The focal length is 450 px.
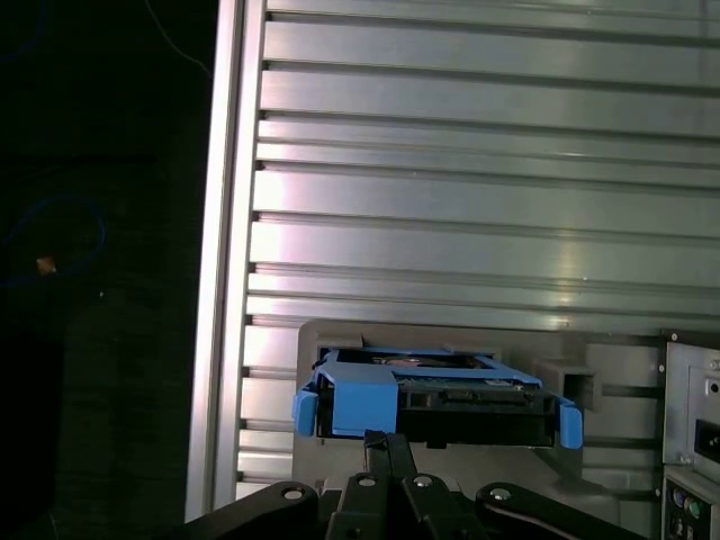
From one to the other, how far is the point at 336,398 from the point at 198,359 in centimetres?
19.2

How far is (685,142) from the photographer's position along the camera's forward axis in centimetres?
34.6

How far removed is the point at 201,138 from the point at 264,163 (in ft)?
3.04

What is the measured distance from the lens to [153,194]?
3.801 feet

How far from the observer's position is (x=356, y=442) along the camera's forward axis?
12.72 inches

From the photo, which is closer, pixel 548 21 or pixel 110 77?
pixel 548 21

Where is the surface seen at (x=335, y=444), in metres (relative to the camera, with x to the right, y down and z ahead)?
(-0.018, 0.124, 0.325)

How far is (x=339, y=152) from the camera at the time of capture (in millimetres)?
344

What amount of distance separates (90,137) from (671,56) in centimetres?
127.6

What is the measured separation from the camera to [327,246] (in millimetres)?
342

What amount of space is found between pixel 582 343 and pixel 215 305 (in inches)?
11.06

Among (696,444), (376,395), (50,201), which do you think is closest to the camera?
(376,395)

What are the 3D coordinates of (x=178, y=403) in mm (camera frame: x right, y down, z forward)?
(-466, 327, 1133)

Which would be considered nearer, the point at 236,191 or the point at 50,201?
the point at 236,191

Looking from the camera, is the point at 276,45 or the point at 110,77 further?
the point at 110,77

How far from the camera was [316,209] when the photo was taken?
13.50 inches

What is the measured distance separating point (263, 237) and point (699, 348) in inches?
13.01

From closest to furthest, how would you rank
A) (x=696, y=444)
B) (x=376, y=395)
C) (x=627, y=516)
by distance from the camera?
(x=376, y=395), (x=696, y=444), (x=627, y=516)

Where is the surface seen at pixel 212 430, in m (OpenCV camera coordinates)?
(-0.114, 0.119, 0.340)

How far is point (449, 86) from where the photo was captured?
34.5 cm

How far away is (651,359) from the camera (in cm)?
34.0

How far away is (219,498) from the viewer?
33.4 cm

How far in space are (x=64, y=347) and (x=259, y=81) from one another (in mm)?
1103
